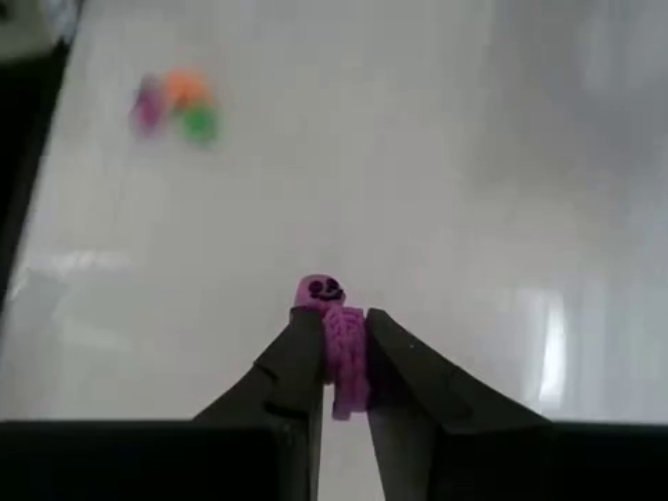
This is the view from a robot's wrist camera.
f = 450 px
(1) If you stretched a string from the spot at (28, 400) straight to the purple trinket @ (336, 347), how long would it be?
Solution: It comes to 29.1 centimeters.
(2) distance from camera to the purple trinket @ (336, 347)?
Solution: 9.6 centimeters from the camera.
(3) Which is the far one, the spot at (660, 439) or the spot at (116, 31)?
Solution: Looks like the spot at (116, 31).
(4) What's the camera's distance to the spot at (28, 400)?
Solution: Looks like 28.6 centimeters.
(5) What's the distance to the spot at (352, 451) from the camera position?
Solution: It's roughly 23.9 centimeters from the lens.
(6) depth of the spot at (386, 270)
Solution: Its depth is about 25.2 centimeters.
(7) Is the spot at (295, 279) in excess of 20 centimeters from the lens? (Y/N)
Solution: Y
